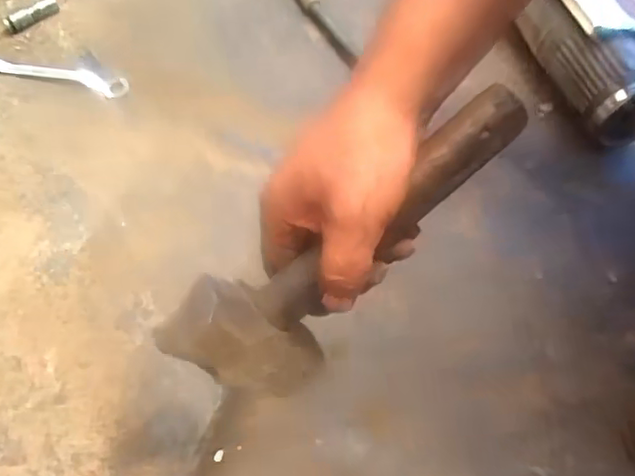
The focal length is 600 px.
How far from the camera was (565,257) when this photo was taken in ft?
2.113

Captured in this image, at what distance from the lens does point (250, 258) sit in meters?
0.597

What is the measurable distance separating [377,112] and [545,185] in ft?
1.402

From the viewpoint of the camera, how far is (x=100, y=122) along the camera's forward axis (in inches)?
27.08

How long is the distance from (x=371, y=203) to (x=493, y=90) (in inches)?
3.85

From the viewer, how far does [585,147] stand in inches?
27.02

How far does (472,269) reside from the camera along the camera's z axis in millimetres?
638

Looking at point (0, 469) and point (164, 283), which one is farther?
point (164, 283)

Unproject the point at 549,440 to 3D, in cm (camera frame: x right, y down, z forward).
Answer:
(20.2, 17.7, 53.5)

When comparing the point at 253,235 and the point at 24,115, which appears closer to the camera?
the point at 253,235

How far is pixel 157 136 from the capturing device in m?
0.671

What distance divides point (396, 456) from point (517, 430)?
0.110m

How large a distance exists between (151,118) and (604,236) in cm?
51.6

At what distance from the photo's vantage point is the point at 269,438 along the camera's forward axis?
0.530 m

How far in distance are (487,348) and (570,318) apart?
93 mm

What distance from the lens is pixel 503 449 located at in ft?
1.755

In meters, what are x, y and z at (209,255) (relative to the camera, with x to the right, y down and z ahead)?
(-0.107, 0.017, 0.591)

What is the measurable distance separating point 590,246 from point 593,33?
0.227m

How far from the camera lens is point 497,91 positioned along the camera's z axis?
333 mm

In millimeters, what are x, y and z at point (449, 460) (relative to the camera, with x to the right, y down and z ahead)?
(115, 194, 532)

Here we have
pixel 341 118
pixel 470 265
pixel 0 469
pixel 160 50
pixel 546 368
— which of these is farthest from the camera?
pixel 160 50

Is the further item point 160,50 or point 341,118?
point 160,50

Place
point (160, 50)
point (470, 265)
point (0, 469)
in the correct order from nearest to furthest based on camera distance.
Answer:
1. point (0, 469)
2. point (470, 265)
3. point (160, 50)
